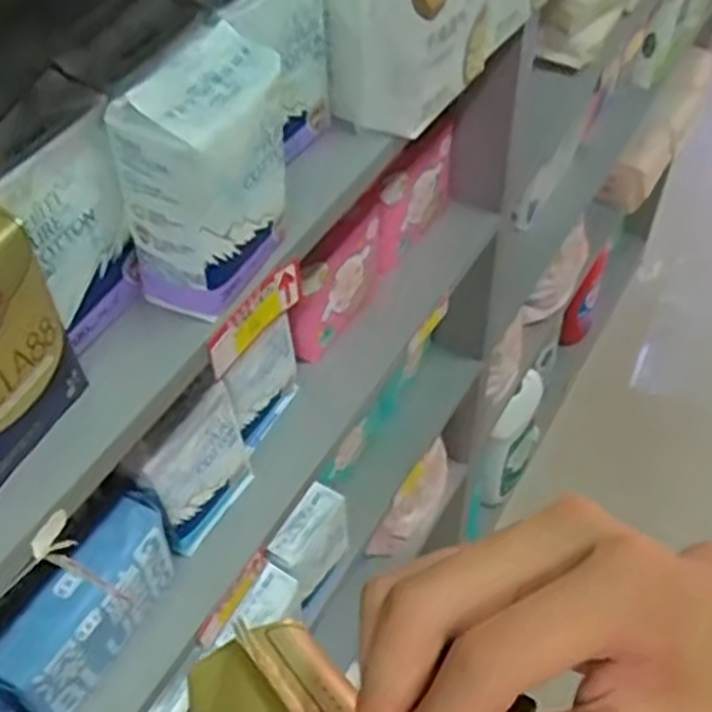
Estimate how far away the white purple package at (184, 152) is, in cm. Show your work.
Opposite edges: (201, 28), (213, 320)
True span ~ 16.5 cm
Apparent span = sqrt((213 - 201)**2 + (320 - 28)**2) = 292 px
Focal length ~ 830 px
Depth = focal length * true span / apparent span = 830 * 16.5 / 292 = 46.9 cm
